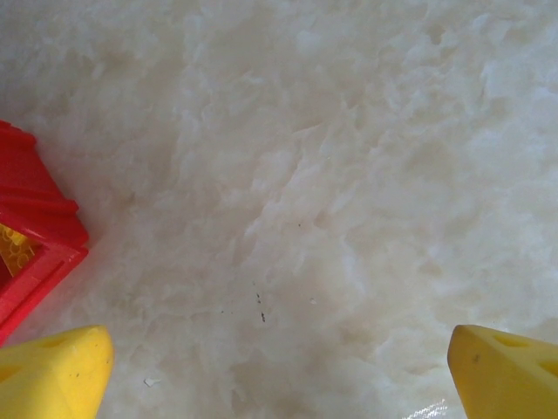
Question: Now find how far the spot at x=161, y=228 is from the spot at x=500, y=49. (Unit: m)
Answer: 0.278 m.

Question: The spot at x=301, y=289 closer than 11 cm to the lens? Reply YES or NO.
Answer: NO.

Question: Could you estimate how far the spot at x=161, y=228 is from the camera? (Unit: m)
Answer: 0.287 m.

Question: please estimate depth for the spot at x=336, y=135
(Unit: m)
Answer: 0.248 m.

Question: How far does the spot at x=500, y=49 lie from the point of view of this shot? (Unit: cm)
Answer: 22.0 cm.

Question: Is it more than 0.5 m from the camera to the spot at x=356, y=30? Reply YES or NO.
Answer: NO.

